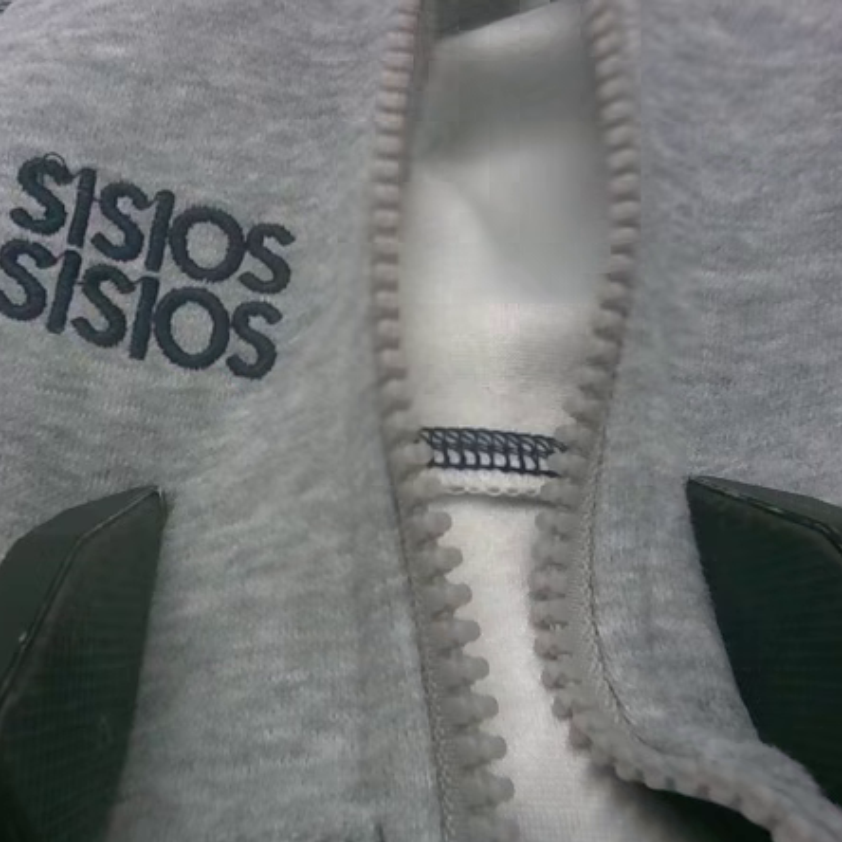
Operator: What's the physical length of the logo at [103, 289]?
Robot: 0.037 m, roughly.
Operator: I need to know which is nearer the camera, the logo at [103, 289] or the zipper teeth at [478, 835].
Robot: The zipper teeth is closer.
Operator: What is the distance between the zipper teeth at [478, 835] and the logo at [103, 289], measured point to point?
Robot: Straight line: 0.082 m.
